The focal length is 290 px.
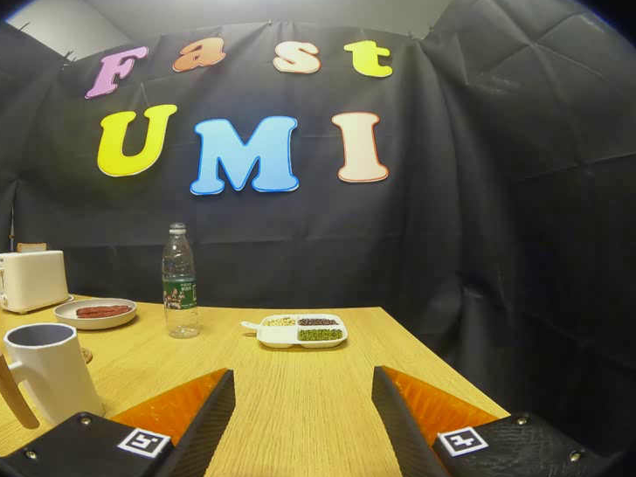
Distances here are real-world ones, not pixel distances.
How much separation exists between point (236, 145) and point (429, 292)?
0.818 metres

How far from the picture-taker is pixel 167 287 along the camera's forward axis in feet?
1.489

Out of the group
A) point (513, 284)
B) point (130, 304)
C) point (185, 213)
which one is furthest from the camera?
point (185, 213)

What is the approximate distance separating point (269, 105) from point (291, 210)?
429 millimetres

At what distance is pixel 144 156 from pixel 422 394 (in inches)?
39.98

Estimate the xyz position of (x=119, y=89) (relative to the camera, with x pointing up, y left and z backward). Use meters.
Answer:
(0.718, 0.783, -0.787)

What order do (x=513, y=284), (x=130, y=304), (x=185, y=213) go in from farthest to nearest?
(x=185, y=213)
(x=513, y=284)
(x=130, y=304)

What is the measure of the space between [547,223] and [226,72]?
3.831ft

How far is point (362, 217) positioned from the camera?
2.840 ft

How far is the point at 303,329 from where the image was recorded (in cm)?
46.4

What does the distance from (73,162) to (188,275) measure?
2.776ft

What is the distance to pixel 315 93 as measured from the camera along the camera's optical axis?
873 millimetres

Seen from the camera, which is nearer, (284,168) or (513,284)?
(513,284)

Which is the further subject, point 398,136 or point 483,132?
point 398,136

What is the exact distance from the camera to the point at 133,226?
30.83 inches

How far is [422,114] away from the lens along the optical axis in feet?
2.831

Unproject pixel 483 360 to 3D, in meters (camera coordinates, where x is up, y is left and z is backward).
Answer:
(-0.422, -0.525, -0.709)

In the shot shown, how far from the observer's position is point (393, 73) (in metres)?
0.894

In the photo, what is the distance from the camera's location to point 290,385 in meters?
0.289

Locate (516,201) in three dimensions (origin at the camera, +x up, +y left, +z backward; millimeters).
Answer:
(133, -564, -668)

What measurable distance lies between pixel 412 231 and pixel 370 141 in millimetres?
359

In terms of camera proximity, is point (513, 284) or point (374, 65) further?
point (374, 65)

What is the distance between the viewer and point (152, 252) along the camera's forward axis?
0.789 meters
